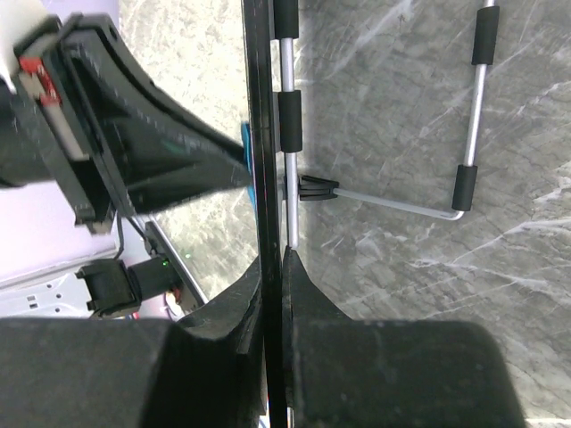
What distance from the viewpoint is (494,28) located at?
175 millimetres

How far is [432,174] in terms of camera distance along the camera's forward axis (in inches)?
8.64

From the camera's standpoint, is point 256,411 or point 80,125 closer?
point 256,411

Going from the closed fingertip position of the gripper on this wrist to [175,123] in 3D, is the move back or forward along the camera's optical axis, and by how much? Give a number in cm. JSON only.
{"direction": "forward", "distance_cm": 4.3}

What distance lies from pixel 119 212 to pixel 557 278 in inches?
9.63

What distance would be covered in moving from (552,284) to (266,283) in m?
0.169

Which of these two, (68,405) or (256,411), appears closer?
(68,405)

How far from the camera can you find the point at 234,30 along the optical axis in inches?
13.00

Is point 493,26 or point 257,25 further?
point 493,26

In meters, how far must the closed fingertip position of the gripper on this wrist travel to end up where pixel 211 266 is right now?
0.364

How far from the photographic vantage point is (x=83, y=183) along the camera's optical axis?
177mm

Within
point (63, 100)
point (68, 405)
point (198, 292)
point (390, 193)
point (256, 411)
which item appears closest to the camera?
point (68, 405)

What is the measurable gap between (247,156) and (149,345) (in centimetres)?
19.7

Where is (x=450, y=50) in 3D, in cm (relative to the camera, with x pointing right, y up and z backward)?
(8.8, 9.1, -19.4)

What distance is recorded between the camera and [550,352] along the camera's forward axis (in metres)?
0.192

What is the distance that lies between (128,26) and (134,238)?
39.5 centimetres

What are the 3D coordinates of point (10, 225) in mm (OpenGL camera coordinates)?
(-556, -25, -681)

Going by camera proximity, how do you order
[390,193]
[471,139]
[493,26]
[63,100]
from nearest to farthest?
1. [63,100]
2. [493,26]
3. [471,139]
4. [390,193]

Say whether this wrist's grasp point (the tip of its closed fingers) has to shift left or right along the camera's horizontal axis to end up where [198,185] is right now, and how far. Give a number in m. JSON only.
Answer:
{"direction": "left", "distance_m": 0.054}

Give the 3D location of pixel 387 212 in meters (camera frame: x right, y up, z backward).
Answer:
(0.068, 0.000, -0.251)

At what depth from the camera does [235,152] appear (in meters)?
0.222

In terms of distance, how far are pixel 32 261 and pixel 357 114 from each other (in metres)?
0.819

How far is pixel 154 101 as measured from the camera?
0.629 ft

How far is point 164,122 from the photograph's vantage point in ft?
0.607

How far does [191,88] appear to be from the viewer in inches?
16.37

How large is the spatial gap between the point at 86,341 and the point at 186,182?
19.3 centimetres

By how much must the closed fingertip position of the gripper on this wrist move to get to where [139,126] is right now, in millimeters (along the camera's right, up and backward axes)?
(-75, 64, -34)
